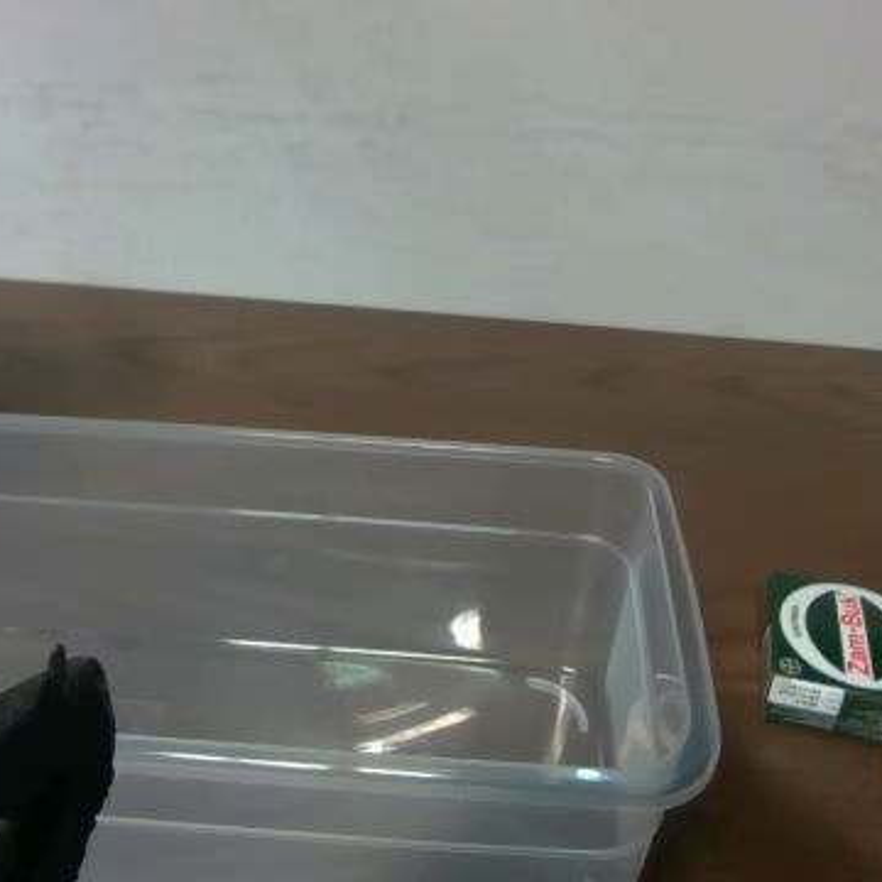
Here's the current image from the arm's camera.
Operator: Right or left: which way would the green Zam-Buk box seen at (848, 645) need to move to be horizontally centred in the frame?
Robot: left
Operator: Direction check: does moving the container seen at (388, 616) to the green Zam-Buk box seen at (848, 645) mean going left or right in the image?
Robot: right
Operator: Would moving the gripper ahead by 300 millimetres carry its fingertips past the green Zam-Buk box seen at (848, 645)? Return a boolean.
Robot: true
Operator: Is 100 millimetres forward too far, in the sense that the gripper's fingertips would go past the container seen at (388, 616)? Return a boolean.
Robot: false
